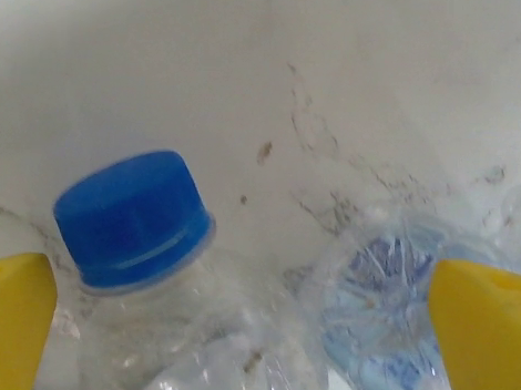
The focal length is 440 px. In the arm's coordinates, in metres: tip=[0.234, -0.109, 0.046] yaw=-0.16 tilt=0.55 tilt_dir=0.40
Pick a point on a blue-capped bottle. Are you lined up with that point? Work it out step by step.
Blue-capped bottle: at (136, 227)
Spot straight below the gripper: (198, 231)
Offset right in the image: about -0.017 m
Offset up in the image: about 0.006 m
Image right, in the arm's axes = (cos(yaw), sin(yaw)) = (cos(-0.16), sin(-0.16)) = (0.987, -0.159)
Image up, in the arm's axes = (-sin(yaw), cos(yaw)) = (0.159, 0.987)
Move = offset right * image right + offset up * image up = -0.017 * (0.987, -0.159) + 0.006 * (0.159, 0.987) = (-0.016, 0.009) m
New position = tip + move = (0.234, -0.109) + (-0.016, 0.009) = (0.218, -0.100) m
Distance to move = sqrt((-0.016)^2 + 0.009^2) = 0.018 m
Lined up (within 0.02 m)? 0.018 < 0.02, so yes
